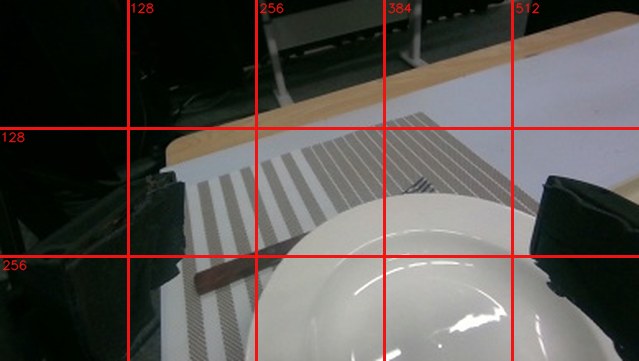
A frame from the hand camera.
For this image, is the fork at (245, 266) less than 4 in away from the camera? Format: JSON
{"value": false}
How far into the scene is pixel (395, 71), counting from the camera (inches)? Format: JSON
{"value_in": 72.0}
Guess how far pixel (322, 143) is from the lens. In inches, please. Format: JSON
{"value_in": 15.5}
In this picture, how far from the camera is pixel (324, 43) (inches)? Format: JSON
{"value_in": 67.9}
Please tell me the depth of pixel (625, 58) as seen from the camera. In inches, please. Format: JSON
{"value_in": 17.7}
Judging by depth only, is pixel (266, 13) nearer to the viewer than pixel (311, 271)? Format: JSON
{"value": false}
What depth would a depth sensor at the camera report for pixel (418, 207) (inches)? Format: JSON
{"value_in": 10.2}
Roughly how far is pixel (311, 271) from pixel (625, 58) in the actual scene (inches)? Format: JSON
{"value_in": 19.8}
